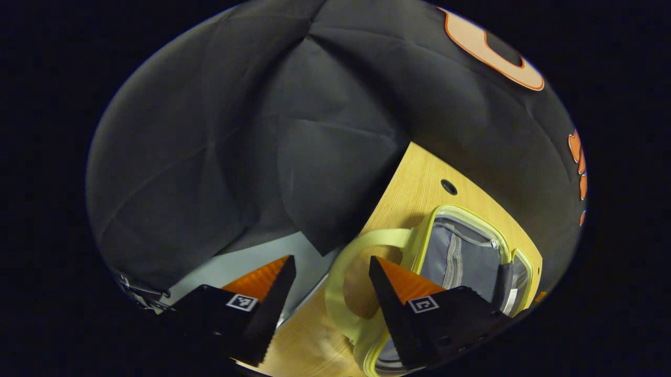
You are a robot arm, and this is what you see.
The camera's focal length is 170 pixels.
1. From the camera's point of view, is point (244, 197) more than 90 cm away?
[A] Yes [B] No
B
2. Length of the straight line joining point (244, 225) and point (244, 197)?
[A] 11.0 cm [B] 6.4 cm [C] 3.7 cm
A
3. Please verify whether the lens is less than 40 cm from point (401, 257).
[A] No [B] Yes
B
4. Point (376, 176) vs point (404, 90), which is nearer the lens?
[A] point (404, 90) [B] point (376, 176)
A
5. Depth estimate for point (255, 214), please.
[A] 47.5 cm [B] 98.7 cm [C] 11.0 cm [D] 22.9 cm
A
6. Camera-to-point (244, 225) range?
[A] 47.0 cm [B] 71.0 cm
A
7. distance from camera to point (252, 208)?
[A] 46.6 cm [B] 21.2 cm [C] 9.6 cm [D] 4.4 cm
A
